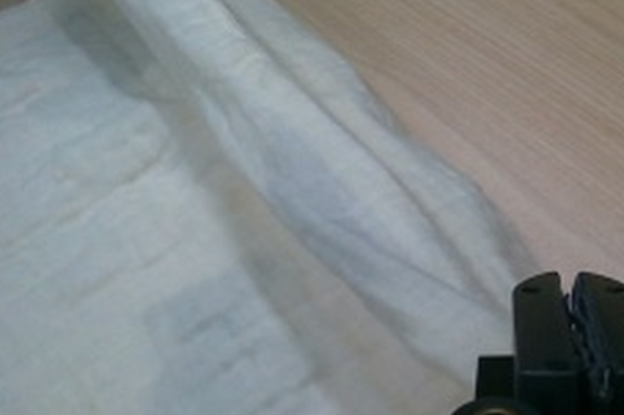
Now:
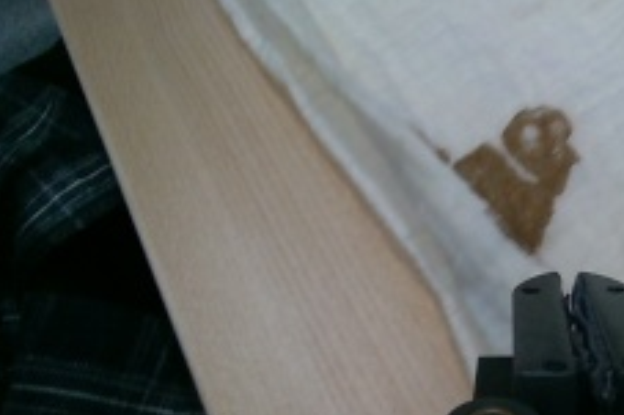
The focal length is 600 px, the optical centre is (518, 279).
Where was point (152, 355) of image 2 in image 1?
out of view
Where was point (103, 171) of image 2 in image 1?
out of view
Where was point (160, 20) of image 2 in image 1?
out of view
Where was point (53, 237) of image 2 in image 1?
out of view
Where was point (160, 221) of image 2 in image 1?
out of view
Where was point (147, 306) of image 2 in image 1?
out of view
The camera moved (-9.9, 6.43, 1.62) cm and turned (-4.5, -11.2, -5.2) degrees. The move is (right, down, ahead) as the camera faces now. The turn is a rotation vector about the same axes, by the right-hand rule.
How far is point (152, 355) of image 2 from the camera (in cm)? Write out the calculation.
Same point in image 1: out of view, so can't triangulate
Estimated depth ≈ 23.1 cm
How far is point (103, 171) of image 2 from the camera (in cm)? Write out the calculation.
Same point in image 1: out of view, so can't triangulate
Estimated depth ≈ 24.0 cm
